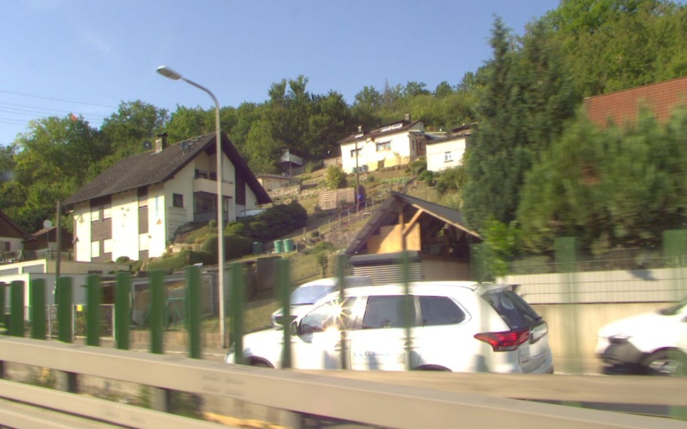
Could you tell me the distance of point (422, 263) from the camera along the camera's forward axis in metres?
19.7

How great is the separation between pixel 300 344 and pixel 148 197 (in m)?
38.2

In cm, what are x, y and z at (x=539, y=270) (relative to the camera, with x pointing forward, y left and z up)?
(1153, -419, -115)

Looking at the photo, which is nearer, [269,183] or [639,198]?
[639,198]

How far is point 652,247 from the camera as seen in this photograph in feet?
34.2

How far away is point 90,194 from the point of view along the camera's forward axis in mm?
45742

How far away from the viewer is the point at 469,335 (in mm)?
5797

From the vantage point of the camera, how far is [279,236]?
42.9m

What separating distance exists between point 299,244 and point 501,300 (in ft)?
111

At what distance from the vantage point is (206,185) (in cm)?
4337

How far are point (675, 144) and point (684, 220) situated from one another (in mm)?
1331

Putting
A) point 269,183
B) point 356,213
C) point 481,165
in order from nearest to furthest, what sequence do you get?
1. point 481,165
2. point 356,213
3. point 269,183

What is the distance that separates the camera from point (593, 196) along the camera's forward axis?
10.3 meters

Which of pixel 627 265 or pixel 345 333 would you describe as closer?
pixel 345 333

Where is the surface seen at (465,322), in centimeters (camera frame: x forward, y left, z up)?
(616, -141, -120)

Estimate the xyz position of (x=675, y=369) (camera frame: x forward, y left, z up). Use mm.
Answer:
(7183, -4478, -2004)

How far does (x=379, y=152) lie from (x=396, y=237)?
44.7 m

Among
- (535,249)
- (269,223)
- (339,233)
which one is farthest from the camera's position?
(269,223)

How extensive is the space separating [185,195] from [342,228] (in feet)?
41.5

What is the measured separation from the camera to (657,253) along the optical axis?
1037cm

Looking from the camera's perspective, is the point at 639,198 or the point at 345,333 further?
the point at 639,198

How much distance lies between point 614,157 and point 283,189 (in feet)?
180

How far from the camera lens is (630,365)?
24.6 ft
